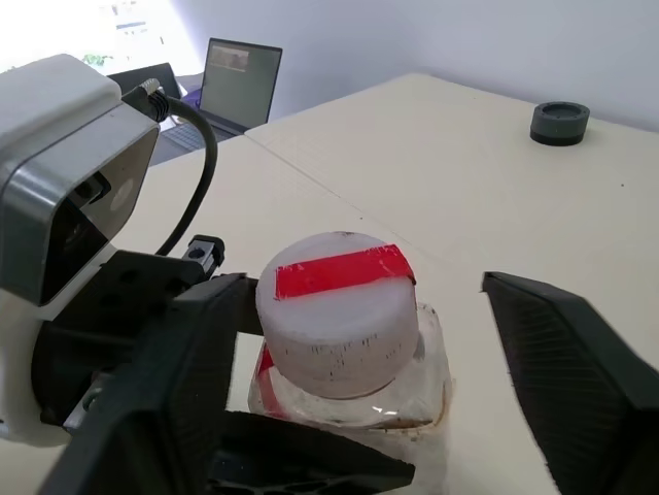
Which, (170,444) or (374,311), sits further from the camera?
(374,311)

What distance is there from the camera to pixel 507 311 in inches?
3.54

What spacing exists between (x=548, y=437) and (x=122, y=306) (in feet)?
0.37

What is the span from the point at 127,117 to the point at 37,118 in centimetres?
2.0

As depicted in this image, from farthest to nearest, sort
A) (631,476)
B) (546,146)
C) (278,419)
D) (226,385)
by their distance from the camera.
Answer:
(546,146) > (278,419) > (226,385) > (631,476)

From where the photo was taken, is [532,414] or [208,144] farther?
[208,144]

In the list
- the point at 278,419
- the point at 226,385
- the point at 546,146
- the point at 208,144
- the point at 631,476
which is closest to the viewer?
the point at 631,476

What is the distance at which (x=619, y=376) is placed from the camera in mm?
61

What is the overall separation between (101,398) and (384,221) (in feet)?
1.25

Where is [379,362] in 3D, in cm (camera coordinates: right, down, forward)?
(1.3, 2.8, 10.1)

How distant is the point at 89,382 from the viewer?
0.12 metres

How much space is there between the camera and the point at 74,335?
11.2 centimetres

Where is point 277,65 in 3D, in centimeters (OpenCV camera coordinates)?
(-10.4, -40.2, 87.4)

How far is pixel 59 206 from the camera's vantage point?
3.18 inches

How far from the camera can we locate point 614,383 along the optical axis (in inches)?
2.37

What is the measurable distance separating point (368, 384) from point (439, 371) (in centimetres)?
2.5

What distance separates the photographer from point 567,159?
18.78 inches

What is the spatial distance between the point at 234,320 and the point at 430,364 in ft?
0.20

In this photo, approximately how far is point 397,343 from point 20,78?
0.349 feet

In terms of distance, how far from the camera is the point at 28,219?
0.08 metres

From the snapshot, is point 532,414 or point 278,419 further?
point 278,419

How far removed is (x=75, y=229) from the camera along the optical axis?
0.10 metres

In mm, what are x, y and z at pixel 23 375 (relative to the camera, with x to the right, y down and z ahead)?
(-86, 36, 115)
